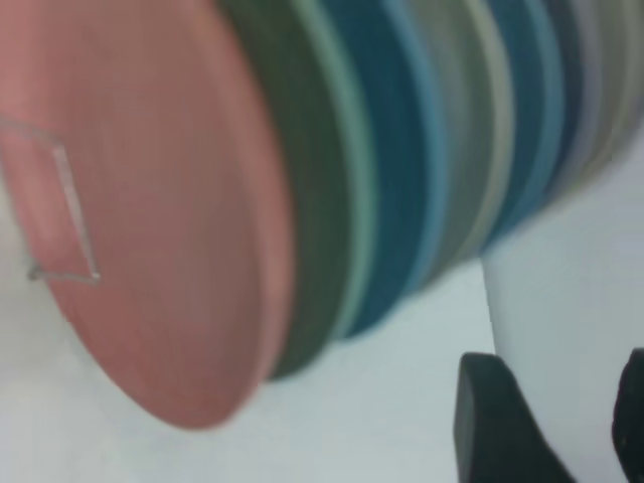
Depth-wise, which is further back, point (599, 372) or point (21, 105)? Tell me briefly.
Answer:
It's point (599, 372).
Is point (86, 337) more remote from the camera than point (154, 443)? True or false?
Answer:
false
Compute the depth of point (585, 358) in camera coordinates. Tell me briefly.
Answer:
Roughly 0.579 meters.
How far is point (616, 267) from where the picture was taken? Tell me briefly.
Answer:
Roughly 0.528 meters.
